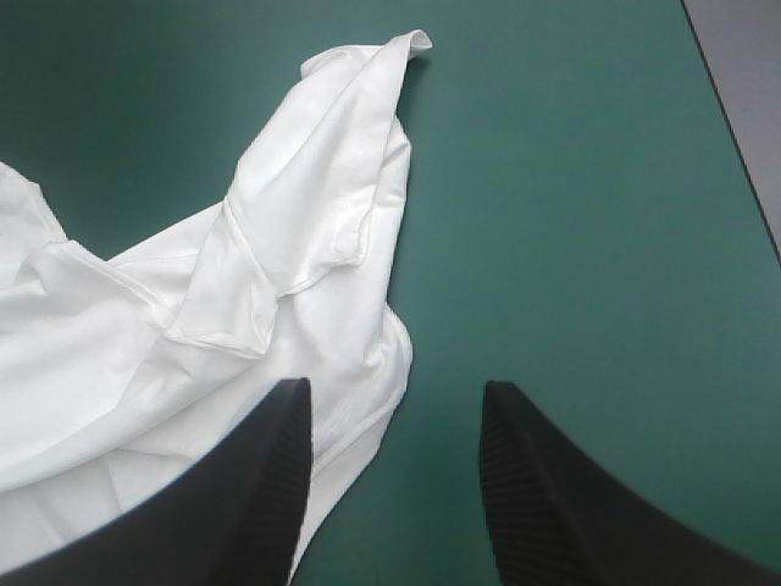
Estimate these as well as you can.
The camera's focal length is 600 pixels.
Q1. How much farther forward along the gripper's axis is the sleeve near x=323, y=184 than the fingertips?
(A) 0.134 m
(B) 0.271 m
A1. B

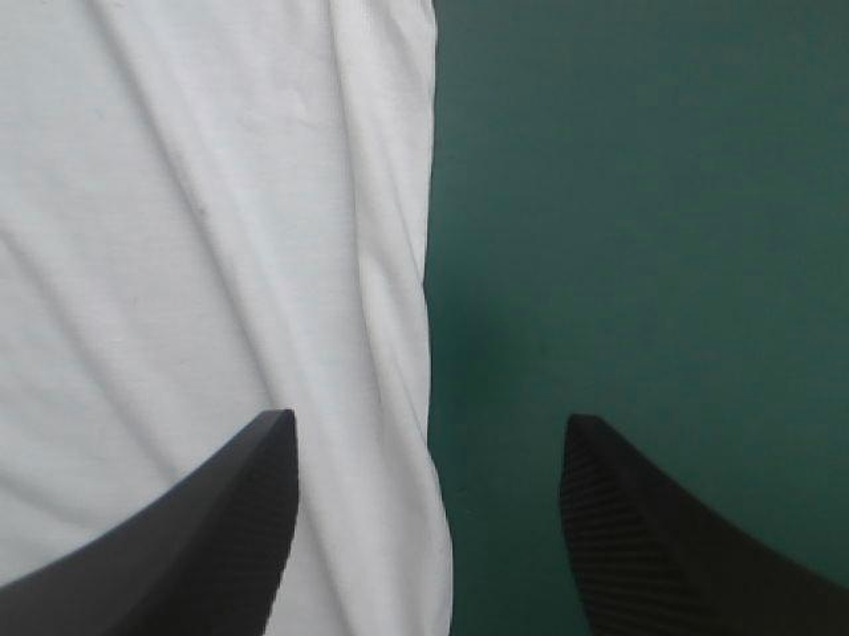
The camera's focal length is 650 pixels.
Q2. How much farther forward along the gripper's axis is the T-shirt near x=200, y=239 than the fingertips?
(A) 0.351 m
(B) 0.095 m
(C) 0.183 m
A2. C

